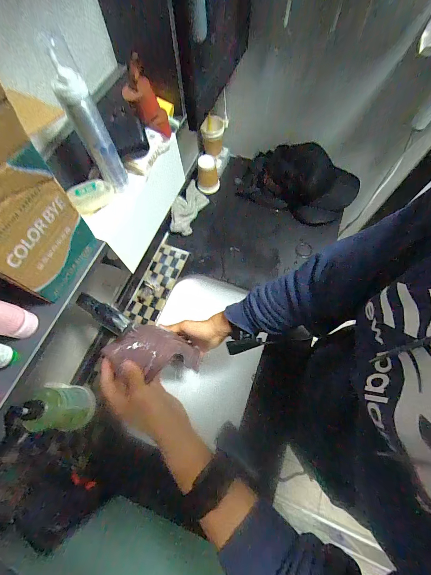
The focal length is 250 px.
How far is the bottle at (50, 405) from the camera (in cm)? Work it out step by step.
Edge pixels: (5, 415), (94, 412)
Real span ≈ 16.6 cm
Span in the image = sqrt((94 - 5)^2 + (415 - 412)^2) = 89 px
Depth = focal length * real span / span in the image = 250 * 16.6 / 89 = 46.6 cm
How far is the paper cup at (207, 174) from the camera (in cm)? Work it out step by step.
Edge pixels: (208, 154), (207, 195)
Real span ≈ 13.2 cm
Span in the image = sqrt((208 - 207)^2 + (195 - 154)^2) = 41 px
Depth = focal length * real span / span in the image = 250 * 13.2 / 41 = 80.5 cm
